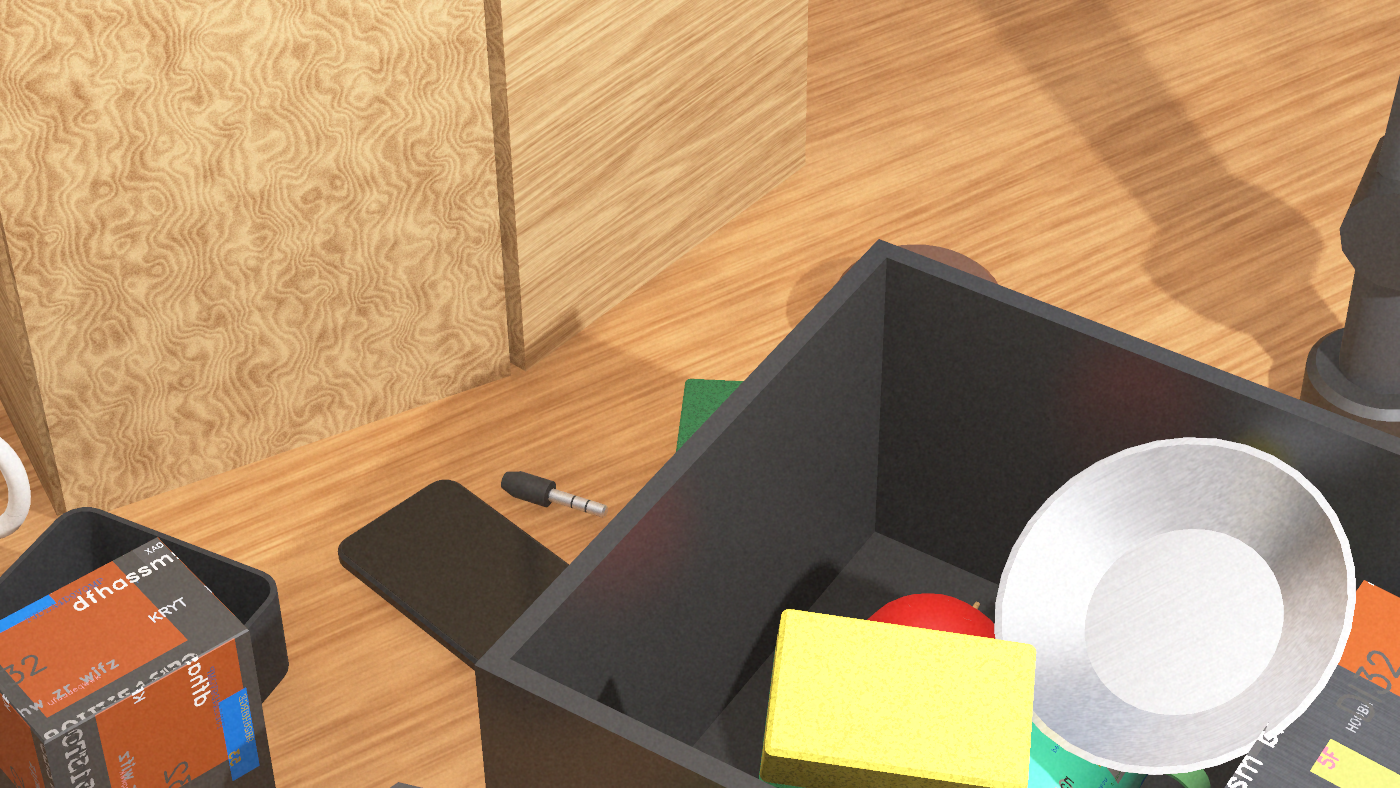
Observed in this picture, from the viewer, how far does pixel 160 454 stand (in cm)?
135.5

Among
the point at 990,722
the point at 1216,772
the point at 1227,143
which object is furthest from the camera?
the point at 1227,143

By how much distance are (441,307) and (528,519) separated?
115 millimetres

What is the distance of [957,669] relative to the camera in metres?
1.065

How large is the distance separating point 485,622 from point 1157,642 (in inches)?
13.17

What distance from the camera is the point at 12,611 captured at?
127.1 cm

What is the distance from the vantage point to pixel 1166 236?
151.1 cm

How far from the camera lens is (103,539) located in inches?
51.17

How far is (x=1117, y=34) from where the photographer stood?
1652 mm

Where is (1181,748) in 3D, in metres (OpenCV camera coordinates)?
(0.182, 0.134, 1.067)

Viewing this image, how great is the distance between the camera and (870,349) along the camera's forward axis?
1.253 metres

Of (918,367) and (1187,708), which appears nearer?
(1187,708)

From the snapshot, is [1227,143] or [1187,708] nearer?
[1187,708]

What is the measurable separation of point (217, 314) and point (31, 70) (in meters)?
0.171

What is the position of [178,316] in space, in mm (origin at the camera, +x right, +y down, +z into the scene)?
(-242, -36, 1309)

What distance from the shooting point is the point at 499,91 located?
4.326 feet

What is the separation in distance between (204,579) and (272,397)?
0.394ft
